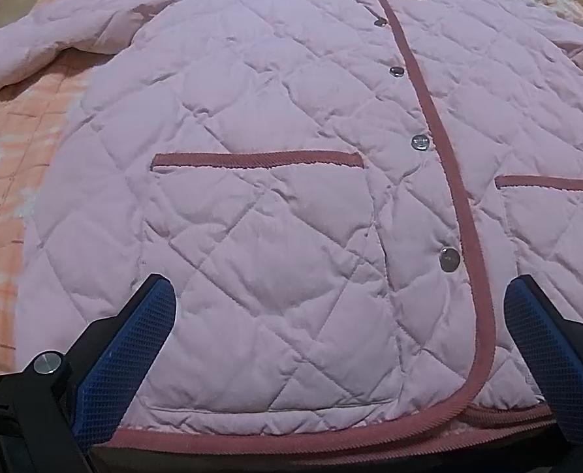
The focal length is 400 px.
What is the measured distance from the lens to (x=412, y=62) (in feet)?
1.166

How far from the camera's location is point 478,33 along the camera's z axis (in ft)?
1.327

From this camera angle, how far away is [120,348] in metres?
0.085

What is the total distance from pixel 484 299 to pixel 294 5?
373 millimetres

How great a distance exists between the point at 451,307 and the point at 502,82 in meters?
0.262

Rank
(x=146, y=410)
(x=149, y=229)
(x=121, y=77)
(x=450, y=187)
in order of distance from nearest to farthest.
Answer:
(x=146, y=410), (x=149, y=229), (x=450, y=187), (x=121, y=77)

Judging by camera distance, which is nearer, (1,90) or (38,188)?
(38,188)

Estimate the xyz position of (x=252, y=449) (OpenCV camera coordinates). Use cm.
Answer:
(-2.5, 12.3, 20.7)

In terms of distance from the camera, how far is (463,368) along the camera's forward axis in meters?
0.216

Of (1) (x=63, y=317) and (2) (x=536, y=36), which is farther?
(2) (x=536, y=36)

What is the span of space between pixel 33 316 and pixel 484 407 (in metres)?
0.282

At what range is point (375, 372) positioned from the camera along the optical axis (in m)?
0.216

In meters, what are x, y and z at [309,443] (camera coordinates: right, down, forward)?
(0.007, 0.119, 0.209)

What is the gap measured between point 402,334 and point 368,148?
13.2cm

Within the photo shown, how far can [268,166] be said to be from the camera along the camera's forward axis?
259 millimetres

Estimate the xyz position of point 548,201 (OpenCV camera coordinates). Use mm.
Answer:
(194, -21, 260)

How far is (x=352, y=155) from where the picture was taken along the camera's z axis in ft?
0.889

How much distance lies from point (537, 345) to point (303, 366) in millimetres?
145

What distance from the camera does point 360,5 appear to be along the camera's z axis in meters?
0.422

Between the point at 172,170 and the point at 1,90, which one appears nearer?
the point at 172,170

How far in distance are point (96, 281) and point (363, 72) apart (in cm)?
27.9

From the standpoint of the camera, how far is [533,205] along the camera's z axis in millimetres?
259

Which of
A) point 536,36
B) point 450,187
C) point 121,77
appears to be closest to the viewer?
point 450,187
